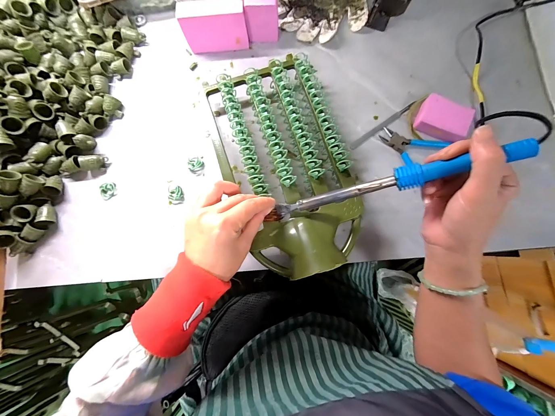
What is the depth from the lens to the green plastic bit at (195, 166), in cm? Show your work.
Opposite edges: (196, 156), (196, 174)
Actual span parallel to the image plane ≈ 3.0 cm
Span in pixels = 174 − 156 = 18 px
Focal length ≈ 230 px
Depth = focal length × actual span ÷ span in pixels = 230 × 3.0 ÷ 18 = 38.3 cm
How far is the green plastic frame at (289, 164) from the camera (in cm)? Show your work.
Opposite edges: (252, 68), (315, 274)
Actual span parallel to the image plane ≈ 32.8 cm
Span in pixels = √((315 − 252)² + (274 − 68)²) = 215 px
Depth = focal length × actual span ÷ span in pixels = 230 × 32.8 ÷ 215 = 35.1 cm
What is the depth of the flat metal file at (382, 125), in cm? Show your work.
Opposite edges: (349, 147), (415, 102)
Actual span parallel to the image plane ≈ 13.6 cm
Span in pixels = √((415 − 349)² + (147 − 102)²) = 80 px
Depth = focal length × actual span ÷ span in pixels = 230 × 13.6 ÷ 80 = 39.1 cm
